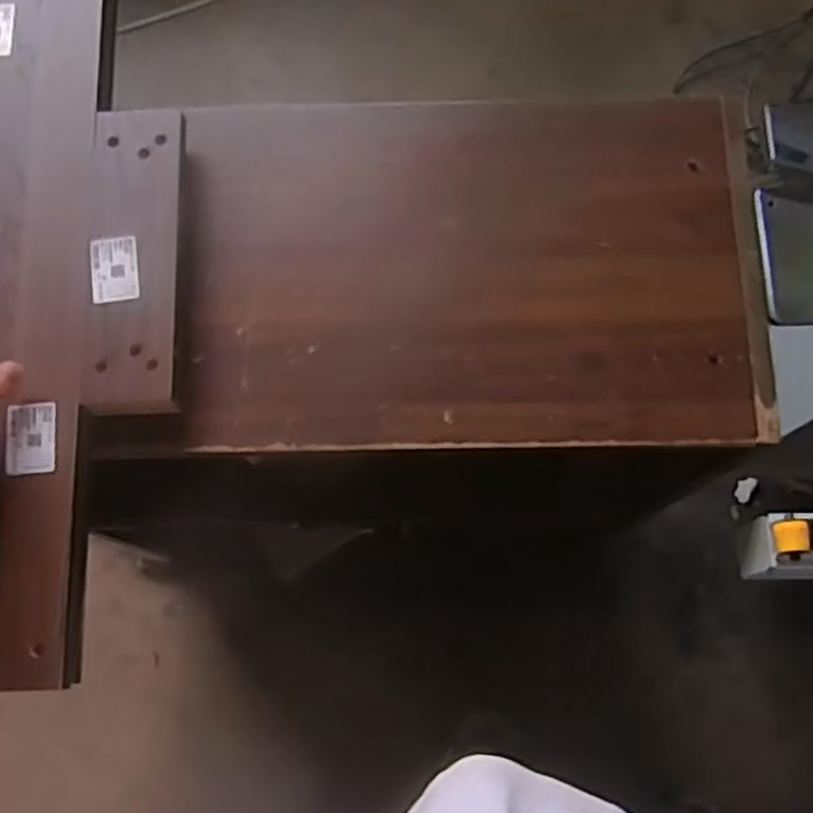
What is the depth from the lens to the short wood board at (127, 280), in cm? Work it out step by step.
Edge pixels: (138, 109), (125, 414)
Actual size parallel to the image plane ≈ 27.0 cm
Apparent size = √((138 - 125)² + (414 - 109)²) = 305 px
Focal length ≈ 740 px
Distance = focal length · actual size / apparent size = 740 · 27.0 / 305 = 65.5 cm
